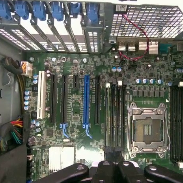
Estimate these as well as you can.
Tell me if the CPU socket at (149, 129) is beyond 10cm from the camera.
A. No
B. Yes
B
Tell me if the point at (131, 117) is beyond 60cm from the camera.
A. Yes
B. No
B
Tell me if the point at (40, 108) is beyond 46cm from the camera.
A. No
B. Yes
A
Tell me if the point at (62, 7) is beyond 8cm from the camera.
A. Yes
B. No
A
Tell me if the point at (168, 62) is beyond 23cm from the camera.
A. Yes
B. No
A
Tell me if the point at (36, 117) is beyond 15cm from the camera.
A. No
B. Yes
B
